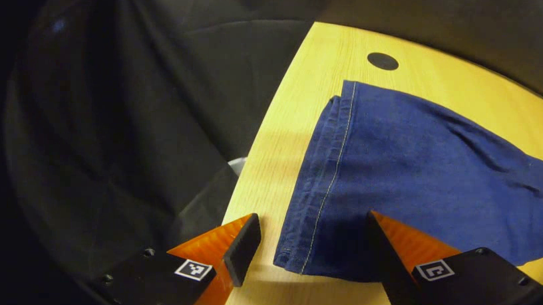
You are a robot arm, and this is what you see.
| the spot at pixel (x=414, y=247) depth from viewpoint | 2.9 inches |
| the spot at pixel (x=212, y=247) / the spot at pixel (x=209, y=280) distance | 1.1 inches |
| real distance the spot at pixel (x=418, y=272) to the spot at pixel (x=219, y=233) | 3.9 inches |
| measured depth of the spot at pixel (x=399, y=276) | 2.6 inches |
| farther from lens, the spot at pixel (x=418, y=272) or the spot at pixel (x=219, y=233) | the spot at pixel (x=219, y=233) |
